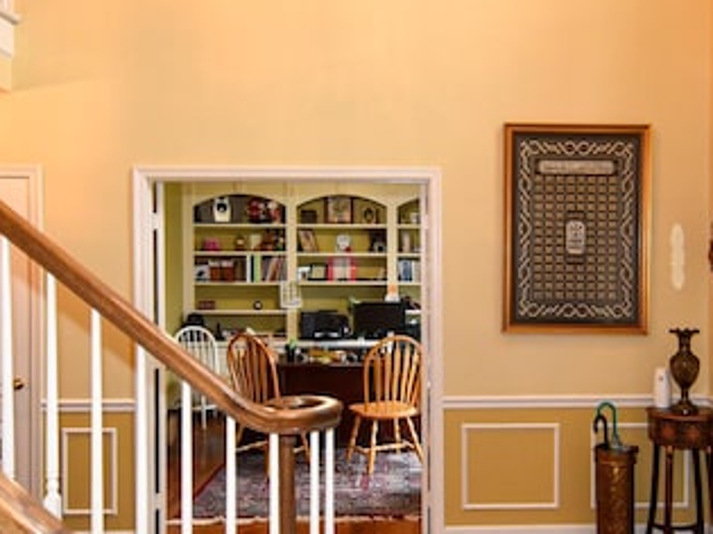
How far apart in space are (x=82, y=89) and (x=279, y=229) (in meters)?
3.84

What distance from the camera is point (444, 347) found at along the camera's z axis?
414 cm

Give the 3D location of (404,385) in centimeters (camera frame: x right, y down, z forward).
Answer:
(38, 93, 570)

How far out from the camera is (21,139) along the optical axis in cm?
414

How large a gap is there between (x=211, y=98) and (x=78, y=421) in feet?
6.47

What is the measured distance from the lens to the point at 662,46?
4.14 meters

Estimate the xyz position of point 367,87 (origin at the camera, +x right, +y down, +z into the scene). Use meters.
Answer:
(0.07, -1.00, 4.16)

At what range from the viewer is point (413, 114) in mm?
4171

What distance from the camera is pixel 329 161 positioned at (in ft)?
13.6

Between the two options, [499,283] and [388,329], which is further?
[388,329]

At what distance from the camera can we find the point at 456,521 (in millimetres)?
4106

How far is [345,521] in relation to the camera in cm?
453

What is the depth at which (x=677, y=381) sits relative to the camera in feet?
12.4

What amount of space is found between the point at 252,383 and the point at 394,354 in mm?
1129

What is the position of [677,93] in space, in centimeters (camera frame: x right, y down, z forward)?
(181, -97, 414)

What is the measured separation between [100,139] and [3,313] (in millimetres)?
2426

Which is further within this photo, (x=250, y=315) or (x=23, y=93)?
(x=250, y=315)

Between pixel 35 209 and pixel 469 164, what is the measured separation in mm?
2430

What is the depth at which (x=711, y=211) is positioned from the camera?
409 centimetres

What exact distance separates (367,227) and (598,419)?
13.7 ft

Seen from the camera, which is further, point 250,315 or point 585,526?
point 250,315
